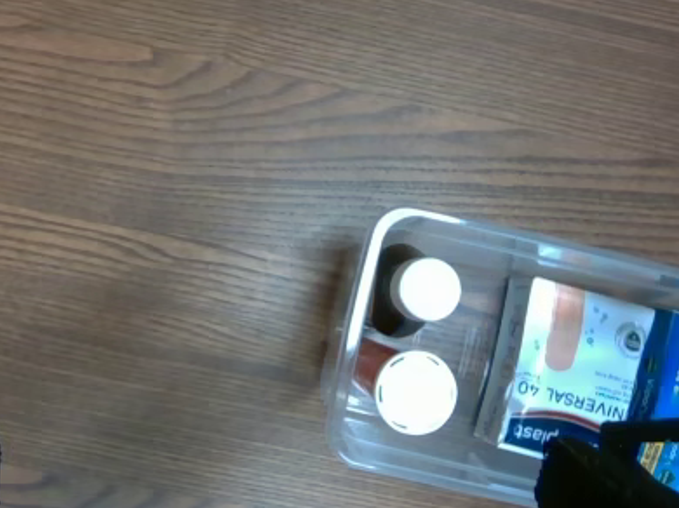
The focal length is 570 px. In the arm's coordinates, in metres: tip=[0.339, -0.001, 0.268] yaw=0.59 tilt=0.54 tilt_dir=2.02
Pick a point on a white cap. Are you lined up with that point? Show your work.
White cap: pixel (416, 385)
Going straight down, the gripper lands at: (229, 340)
Offset right in the picture ≈ 0.074 m
Offset up in the picture ≈ -0.008 m
Picture right, in the arm's axes = (cos(yaw), sin(yaw)) = (cos(0.59), sin(0.59)) = (0.831, 0.556)
Picture up, in the arm's axes = (-sin(yaw), cos(yaw)) = (-0.556, 0.831)
Move = offset right * picture right + offset up * picture up = 0.074 * (0.831, 0.556) + (-0.008) * (-0.556, 0.831) = (0.066, 0.034) m
Target = tip + move = (0.339, -0.001) + (0.066, 0.034) = (0.405, 0.033) m
Length of the move = sqrt(0.066^2 + 0.034^2) = 0.074 m
Lined up (within 0.02 m)? 0.074 >= 0.02, so no
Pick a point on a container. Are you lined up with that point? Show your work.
Container: pixel (634, 280)
Going straight down, the gripper lands at: (229, 340)
Offset right in the picture ≈ 0.215 m
Offset up in the picture ≈ 0.038 m
Picture right, in the arm's axes = (cos(yaw), sin(yaw)) = (cos(0.59), sin(0.59)) = (0.831, 0.556)
Picture up, in the arm's axes = (-sin(yaw), cos(yaw)) = (-0.556, 0.831)
Move = offset right * picture right + offset up * picture up = 0.215 * (0.831, 0.556) + 0.038 * (-0.556, 0.831) = (0.158, 0.151) m
Target = tip + move = (0.339, -0.001) + (0.158, 0.151) = (0.497, 0.150) m
Length of the move = sqrt(0.158^2 + 0.151^2) = 0.219 m
Lined up (within 0.02 m)? 0.219 >= 0.02, so no
